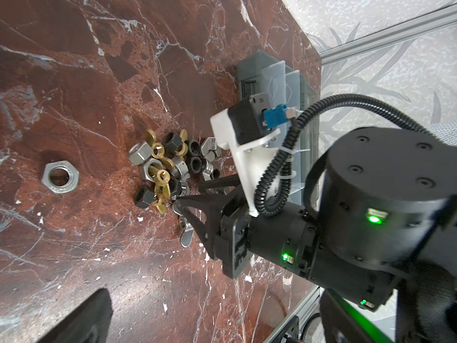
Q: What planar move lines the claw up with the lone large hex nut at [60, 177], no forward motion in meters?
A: Left 0.133 m / up 0.013 m
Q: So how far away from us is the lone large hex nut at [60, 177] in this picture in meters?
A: 0.175 m
